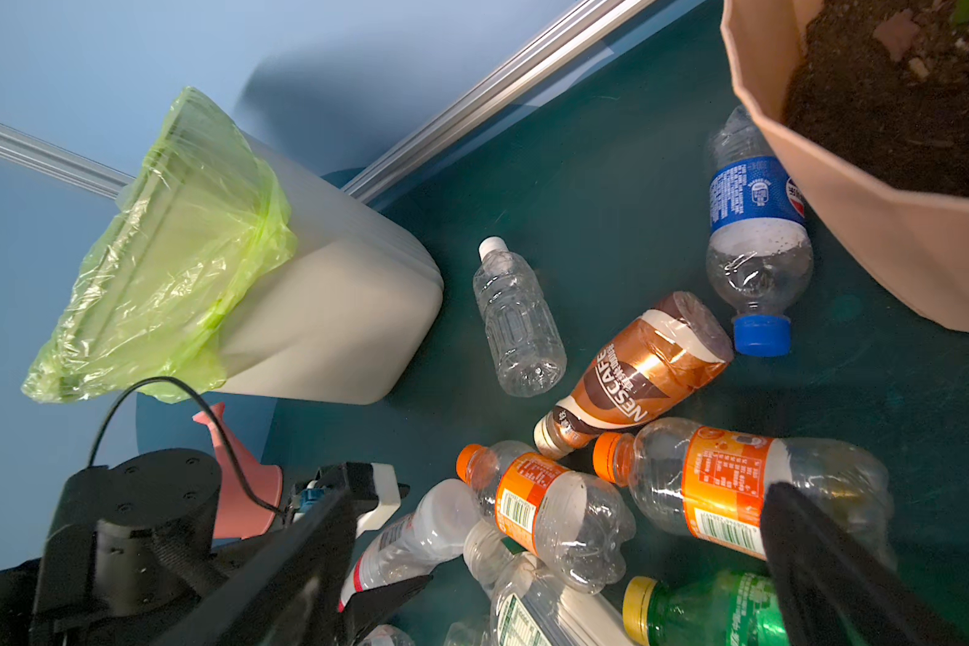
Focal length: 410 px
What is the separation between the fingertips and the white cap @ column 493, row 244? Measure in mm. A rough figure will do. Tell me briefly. Close to 358 mm.
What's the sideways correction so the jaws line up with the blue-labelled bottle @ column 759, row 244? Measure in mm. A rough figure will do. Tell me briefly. Should be 135 mm to the right.
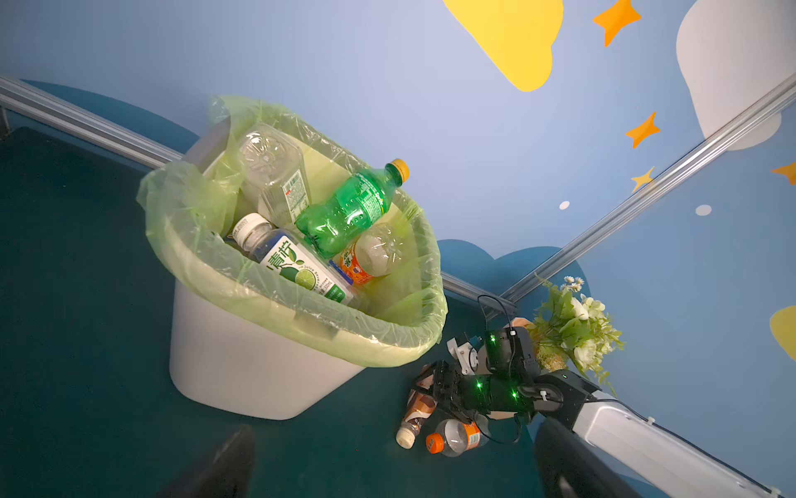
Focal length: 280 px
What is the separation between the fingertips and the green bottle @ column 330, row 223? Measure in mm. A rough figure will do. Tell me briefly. Close to 255 mm.
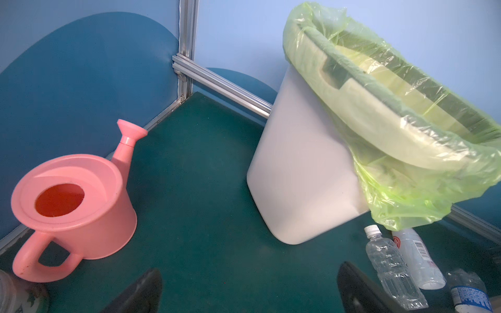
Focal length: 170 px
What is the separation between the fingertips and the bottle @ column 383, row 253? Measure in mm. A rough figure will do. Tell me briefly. Close to 431 mm.
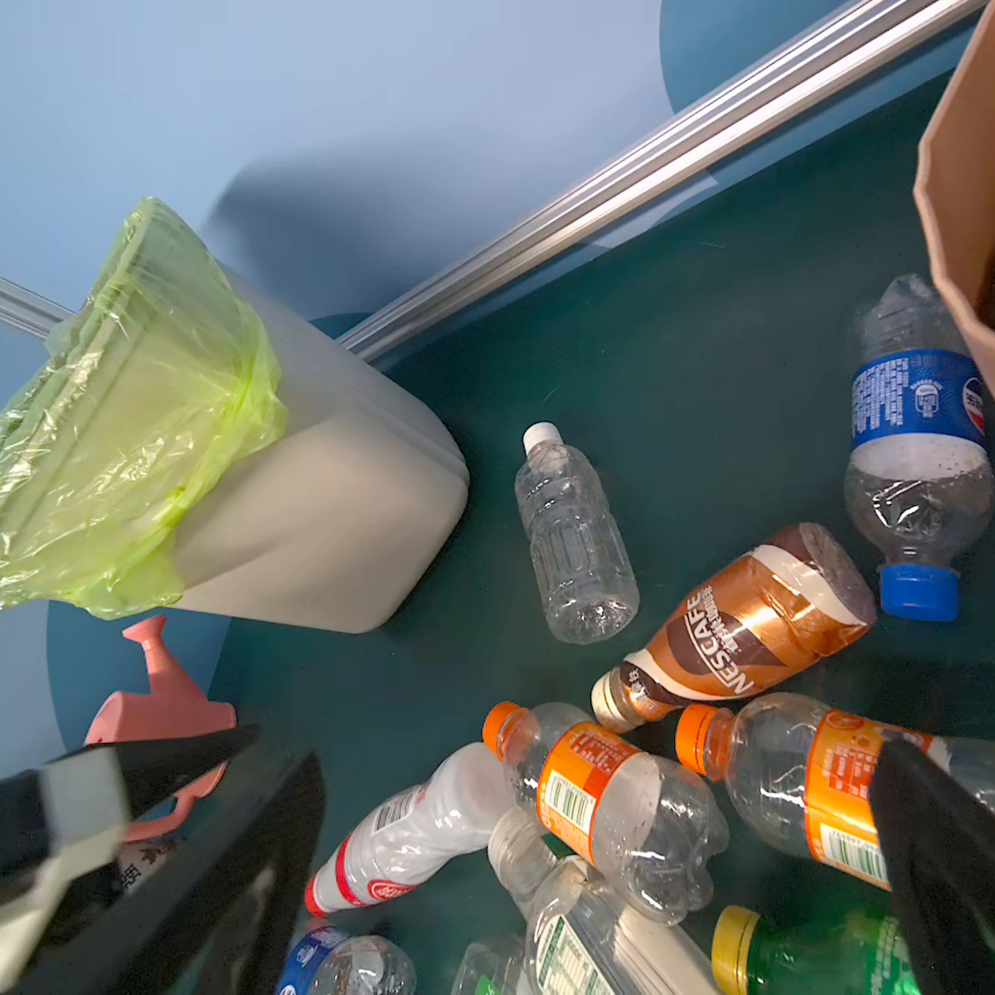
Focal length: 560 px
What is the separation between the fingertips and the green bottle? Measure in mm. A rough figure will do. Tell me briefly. Close to 190 mm.
